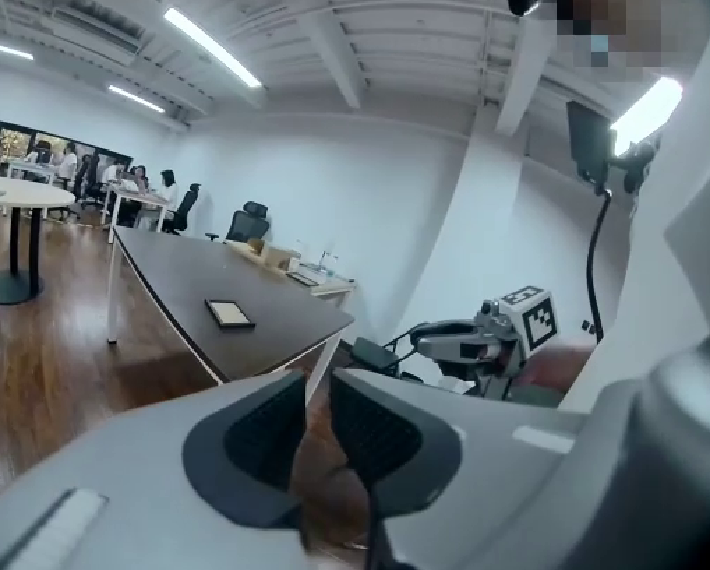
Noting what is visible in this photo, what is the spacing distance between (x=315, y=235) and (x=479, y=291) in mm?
1650

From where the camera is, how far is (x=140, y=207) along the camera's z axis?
1.932m

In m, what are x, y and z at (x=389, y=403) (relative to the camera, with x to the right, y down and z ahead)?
(0.014, 0.046, 0.077)

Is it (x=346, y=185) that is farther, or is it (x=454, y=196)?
(x=346, y=185)

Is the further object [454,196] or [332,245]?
[332,245]

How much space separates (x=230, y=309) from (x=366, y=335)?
66.27 inches

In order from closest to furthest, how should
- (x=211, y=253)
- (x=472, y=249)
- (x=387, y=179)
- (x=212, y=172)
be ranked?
(x=211, y=253) < (x=472, y=249) < (x=387, y=179) < (x=212, y=172)

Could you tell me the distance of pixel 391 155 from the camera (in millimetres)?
1910

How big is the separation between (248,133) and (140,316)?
2815mm

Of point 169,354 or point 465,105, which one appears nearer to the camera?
point 169,354

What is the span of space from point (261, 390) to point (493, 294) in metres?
1.955

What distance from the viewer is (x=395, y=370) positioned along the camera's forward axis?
1354 millimetres

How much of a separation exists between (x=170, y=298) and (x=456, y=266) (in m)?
1.844

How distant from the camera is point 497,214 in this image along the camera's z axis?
156.6 centimetres

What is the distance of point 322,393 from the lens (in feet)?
4.684

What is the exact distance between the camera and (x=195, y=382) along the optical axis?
3.252ft

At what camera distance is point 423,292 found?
5.833 ft

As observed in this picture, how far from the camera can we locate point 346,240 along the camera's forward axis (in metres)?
2.099

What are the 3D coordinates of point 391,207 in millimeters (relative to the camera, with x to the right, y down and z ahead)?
(360, -741, 1955)

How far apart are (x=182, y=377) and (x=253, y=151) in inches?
112.55

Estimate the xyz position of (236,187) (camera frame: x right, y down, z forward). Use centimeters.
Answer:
(-165.1, -137.3, 249.7)

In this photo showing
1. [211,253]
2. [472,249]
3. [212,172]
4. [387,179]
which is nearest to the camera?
[211,253]

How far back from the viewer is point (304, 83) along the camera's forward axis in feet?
6.390
